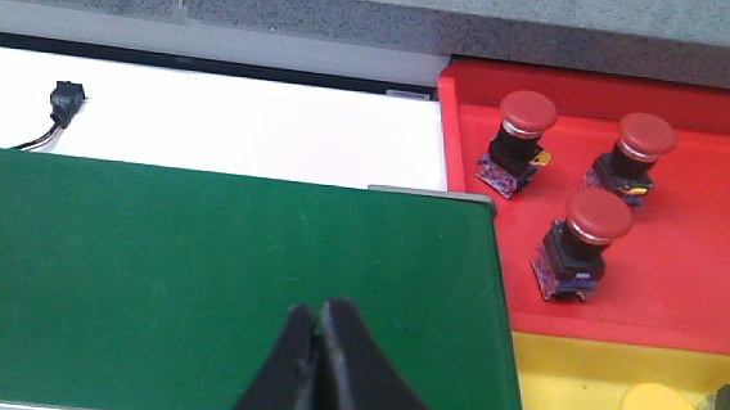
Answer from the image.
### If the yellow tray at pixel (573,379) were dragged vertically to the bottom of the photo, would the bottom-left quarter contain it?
no

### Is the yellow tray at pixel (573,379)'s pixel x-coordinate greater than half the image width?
yes

